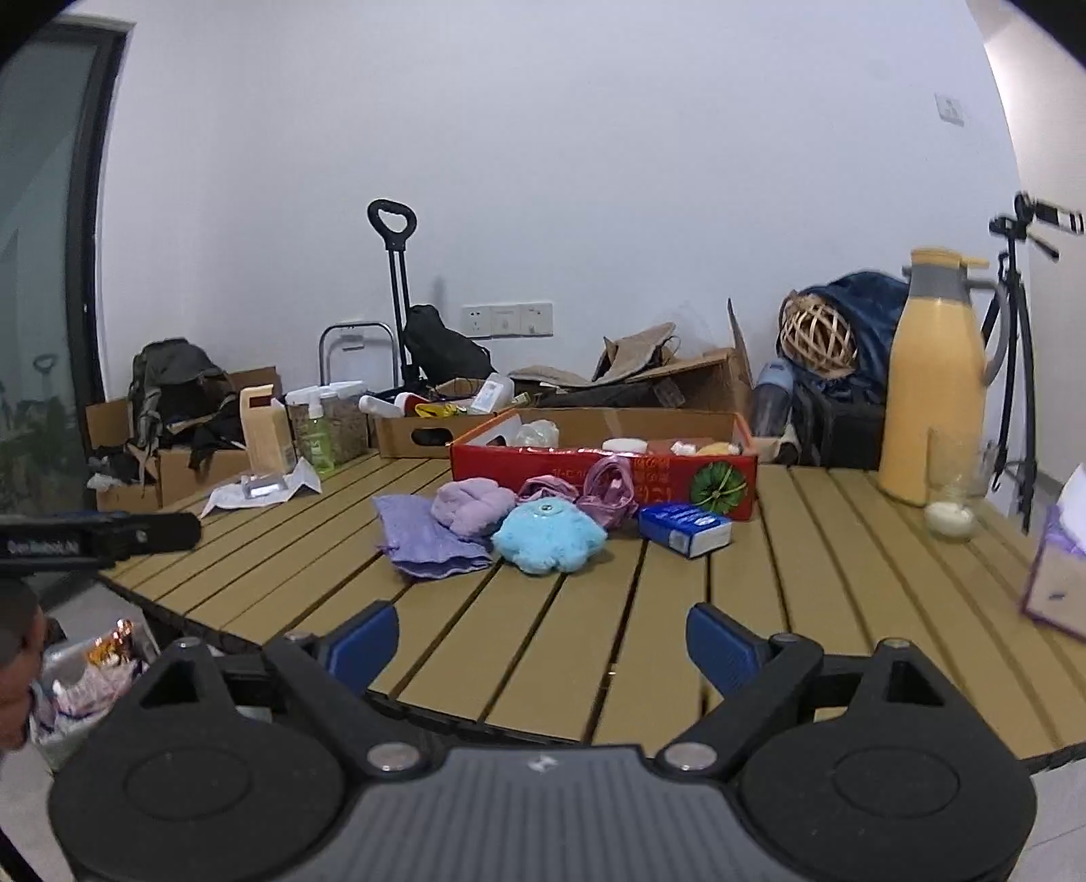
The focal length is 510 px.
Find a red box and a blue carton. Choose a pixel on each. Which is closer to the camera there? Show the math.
Red box: at (480, 454), depth ~ 53.1 cm
Blue carton: at (691, 531), depth ~ 40.9 cm
Depths: 40.9 < 53.1
Answer: blue carton
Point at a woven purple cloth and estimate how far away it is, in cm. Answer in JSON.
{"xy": [424, 549], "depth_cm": 40.6}
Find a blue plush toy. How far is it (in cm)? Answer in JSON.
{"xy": [548, 534], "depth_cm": 41.0}
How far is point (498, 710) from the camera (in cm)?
25.9
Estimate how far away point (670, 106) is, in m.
0.958
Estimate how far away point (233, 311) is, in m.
1.488
